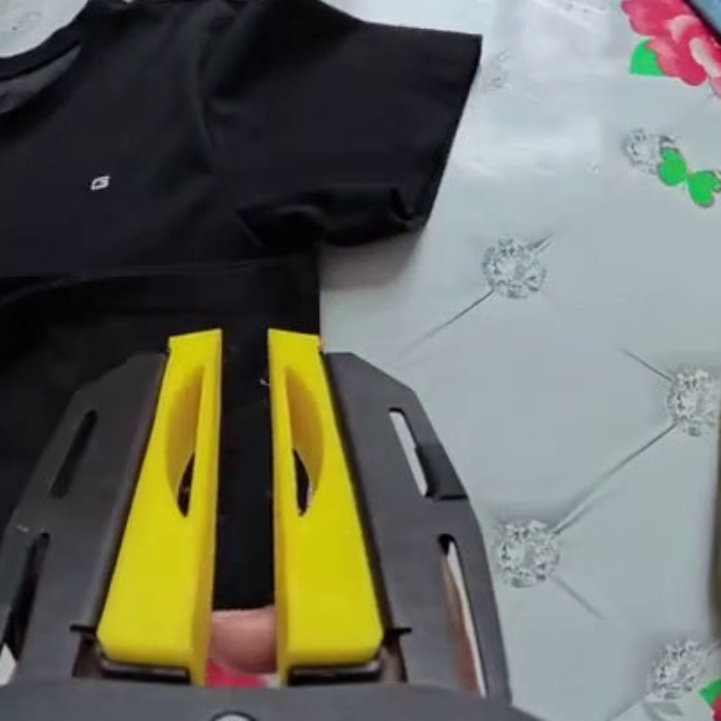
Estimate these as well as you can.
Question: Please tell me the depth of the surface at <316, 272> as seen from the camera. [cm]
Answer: Approximately 28.0cm.

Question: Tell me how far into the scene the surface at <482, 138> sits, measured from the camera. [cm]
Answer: 29.0cm.

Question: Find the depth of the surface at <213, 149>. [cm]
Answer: It's 30.9cm away.

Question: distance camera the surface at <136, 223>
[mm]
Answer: The surface at <136, 223> sits about 305mm away.

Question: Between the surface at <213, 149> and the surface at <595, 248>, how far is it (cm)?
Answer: Close to 24.4cm.

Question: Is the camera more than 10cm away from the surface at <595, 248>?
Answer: Yes

